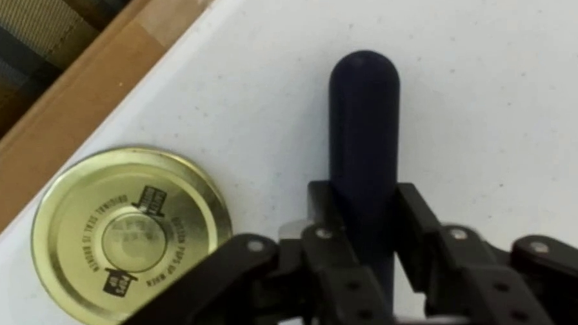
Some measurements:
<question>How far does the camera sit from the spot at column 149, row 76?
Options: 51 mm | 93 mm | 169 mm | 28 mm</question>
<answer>169 mm</answer>
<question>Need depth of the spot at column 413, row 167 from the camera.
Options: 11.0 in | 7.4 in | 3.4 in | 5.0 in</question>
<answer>7.4 in</answer>
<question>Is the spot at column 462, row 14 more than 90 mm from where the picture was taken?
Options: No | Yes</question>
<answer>Yes</answer>
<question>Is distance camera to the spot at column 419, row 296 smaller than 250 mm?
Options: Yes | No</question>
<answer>Yes</answer>
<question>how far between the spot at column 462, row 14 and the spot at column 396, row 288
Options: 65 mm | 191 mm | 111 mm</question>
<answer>111 mm</answer>
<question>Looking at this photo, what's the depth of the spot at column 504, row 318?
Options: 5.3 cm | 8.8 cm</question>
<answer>8.8 cm</answer>
